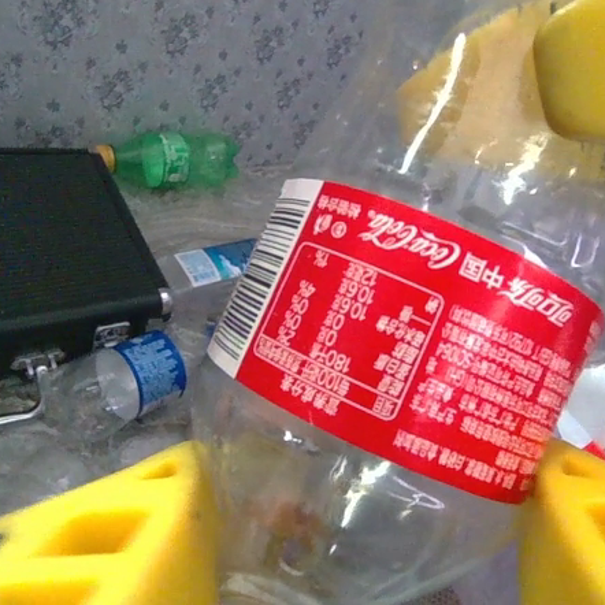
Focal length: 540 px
### Going by the image alone, is the flat black box at 7,256 on the right or the left of the bottle? Format: JSON
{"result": "left"}

### Does sliding the flat black box at 7,256 across to the bottle bring it closer to the camera or take it farther from the camera? Format: JSON
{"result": "closer"}

### For the gripper to avoid the bottle, is the correct image-space direction down or up? Format: JSON
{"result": "down"}

